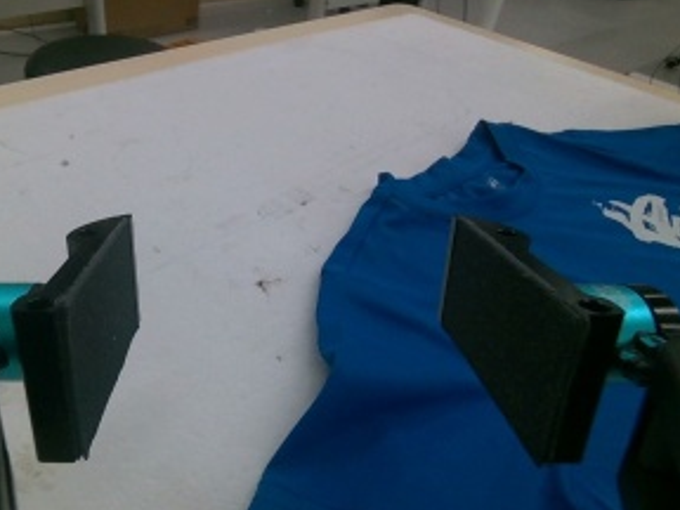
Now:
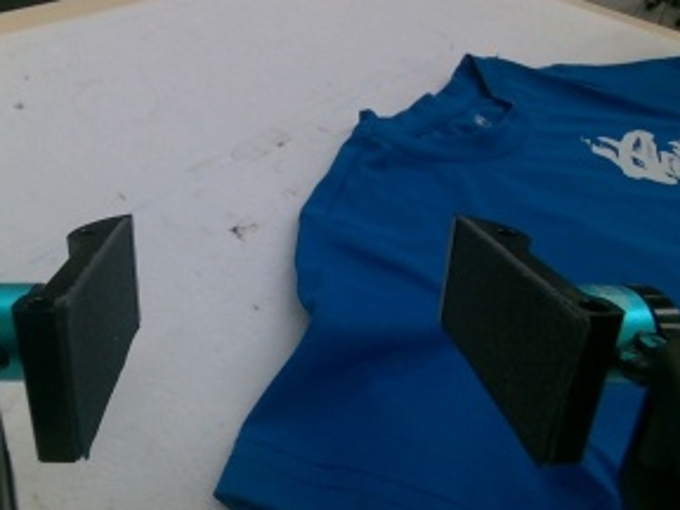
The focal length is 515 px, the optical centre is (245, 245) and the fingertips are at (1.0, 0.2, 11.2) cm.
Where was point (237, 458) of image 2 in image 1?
[260, 500]
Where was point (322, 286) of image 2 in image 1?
[342, 339]
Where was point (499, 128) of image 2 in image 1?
[512, 191]
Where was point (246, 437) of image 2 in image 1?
[268, 481]
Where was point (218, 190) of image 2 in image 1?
[245, 245]
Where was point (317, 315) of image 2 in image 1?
[337, 366]
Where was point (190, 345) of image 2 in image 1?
[217, 392]
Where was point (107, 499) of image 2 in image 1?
out of view
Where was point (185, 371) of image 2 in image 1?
[212, 416]
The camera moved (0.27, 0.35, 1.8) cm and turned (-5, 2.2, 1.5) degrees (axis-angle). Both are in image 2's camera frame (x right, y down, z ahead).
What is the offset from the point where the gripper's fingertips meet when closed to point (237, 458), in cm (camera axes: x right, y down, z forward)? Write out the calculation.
Same point in image 1: (260, 500)
Lens distortion: small
Corrected for the turn = (260, 500) rotated by (5, -2.2, -1.5) degrees = (246, 446)
Disparity in y = 446 - 458 = -12 px
Pixels from centre = 446 - 245 = 201 px
Depth = (focal length * move down - pixels from centre * move ahead) / disparity = (515 * 0.35 - 201 * 1.8) / (-12) = (180.25 - 361.8) / (-12) = -181.55 / (-12) = 15.1 cm
Right of the camera = (x - centre x) * depth / focal length = (237 - 245) * 15.1 / 515 = -0.2 cm
Down from the camera = (y - centre y) * depth / focal length = (458 - 245) * 15.1 / 515 = 6.2 cm
From the fingertips = (right, down, depth) - fingertips = (-0.2, 6.2, 15.1) - (1.0, 0.2, 11.2) = (-1.2, 6.0, 3.9) cm
Between the fingers? no
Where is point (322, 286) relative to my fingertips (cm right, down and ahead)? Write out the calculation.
Same point in image 1: (342, 339)
Lens distortion: small
Corrected for the turn = (342, 339) rotated by (5, -2.2, -1.5) degrees = (322, 290)
Disparity in y = 290 - 286 = 4 px, too small to triangulate
Estimated depth ≈ 20.6 cm
Right of the camera = (x - centre x) * depth / focal length = (322 - 245) * 20.6 / 515 = 3.1 cm
Down from the camera = (y - centre y) * depth / focal length = (286 - 245) * 20.6 / 515 = 1.6 cm
From the fingertips = (right, down, depth) - fingertips = (3.1, 1.6, 20.6) - (1.0, 0.2, 11.2) = (2.1, 1.4, 9.4) cm
Between the fingers? no
